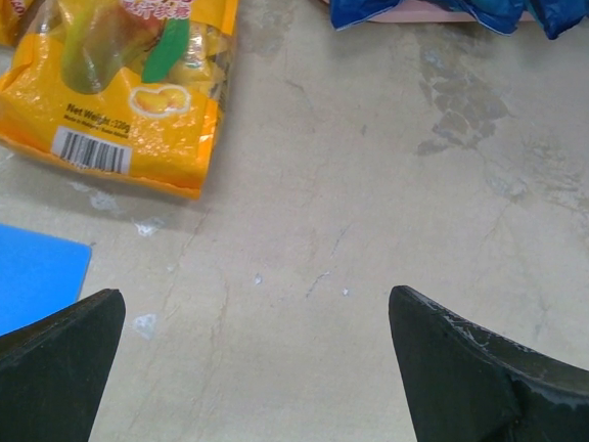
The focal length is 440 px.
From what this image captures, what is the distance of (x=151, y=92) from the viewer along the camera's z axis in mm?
257

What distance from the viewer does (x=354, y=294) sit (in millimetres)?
348

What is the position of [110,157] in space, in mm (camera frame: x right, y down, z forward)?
(-108, -38, 254)

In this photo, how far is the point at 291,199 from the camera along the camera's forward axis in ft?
1.133

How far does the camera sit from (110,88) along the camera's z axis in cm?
25.1

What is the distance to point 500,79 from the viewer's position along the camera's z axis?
0.433 metres

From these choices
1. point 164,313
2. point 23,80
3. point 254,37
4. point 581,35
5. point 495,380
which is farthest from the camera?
point 581,35

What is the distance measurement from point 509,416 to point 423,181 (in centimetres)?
32.8

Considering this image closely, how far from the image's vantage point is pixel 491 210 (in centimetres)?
40.3

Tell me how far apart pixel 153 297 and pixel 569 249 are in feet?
1.244

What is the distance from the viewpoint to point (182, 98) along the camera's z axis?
26.1cm

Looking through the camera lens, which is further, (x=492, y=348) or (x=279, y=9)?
(x=279, y=9)

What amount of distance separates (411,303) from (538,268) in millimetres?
340

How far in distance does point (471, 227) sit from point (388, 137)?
0.109m

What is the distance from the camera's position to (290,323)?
0.328 meters

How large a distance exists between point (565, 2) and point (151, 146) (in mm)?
376

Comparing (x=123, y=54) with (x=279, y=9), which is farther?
(x=279, y=9)

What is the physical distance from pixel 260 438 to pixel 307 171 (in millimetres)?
201

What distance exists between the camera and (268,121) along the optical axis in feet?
1.150

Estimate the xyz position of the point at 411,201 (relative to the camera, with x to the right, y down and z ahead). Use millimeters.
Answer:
(99, -17, 379)

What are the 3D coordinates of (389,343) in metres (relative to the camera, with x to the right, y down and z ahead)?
(0.074, 0.097, 0.350)

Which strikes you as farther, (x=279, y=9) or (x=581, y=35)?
(x=581, y=35)

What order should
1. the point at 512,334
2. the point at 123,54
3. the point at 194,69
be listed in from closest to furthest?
the point at 123,54
the point at 194,69
the point at 512,334
